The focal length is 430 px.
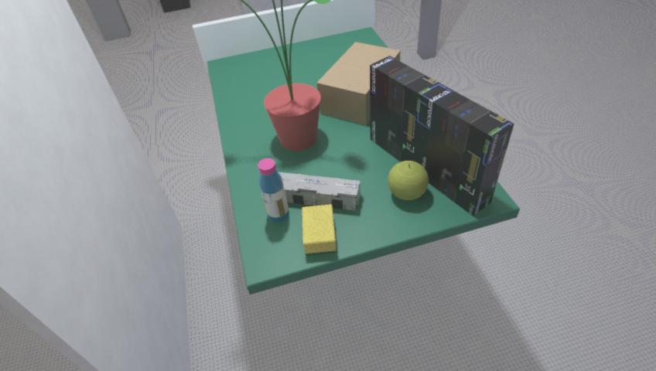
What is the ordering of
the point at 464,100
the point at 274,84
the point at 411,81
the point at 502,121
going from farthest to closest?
the point at 274,84, the point at 411,81, the point at 464,100, the point at 502,121

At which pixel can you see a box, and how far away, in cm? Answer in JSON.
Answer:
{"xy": [321, 191], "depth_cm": 84.3}

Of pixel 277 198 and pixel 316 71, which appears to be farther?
pixel 316 71

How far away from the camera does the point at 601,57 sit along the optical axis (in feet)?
8.01

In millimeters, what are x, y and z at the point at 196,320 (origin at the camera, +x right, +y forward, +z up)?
(-454, 1494, -467)

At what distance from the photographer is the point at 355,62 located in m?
1.07

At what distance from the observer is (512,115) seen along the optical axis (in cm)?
214.1

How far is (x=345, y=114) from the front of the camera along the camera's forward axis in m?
1.05

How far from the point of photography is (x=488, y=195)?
80.9cm

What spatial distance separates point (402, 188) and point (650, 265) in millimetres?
1236

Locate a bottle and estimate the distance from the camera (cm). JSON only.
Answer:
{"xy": [272, 191], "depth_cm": 78.5}

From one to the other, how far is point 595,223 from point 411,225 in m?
1.20

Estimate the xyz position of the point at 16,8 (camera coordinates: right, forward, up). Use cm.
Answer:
(-59.9, 83.0, 34.0)

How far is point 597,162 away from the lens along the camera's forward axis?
1.87 m

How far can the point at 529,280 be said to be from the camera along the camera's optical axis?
1.50 m

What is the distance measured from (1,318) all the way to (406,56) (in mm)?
2333

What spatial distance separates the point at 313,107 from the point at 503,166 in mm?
1273

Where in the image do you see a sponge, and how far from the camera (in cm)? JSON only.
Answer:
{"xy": [319, 230], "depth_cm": 77.7}

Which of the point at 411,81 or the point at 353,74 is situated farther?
the point at 353,74

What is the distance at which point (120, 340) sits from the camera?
908mm
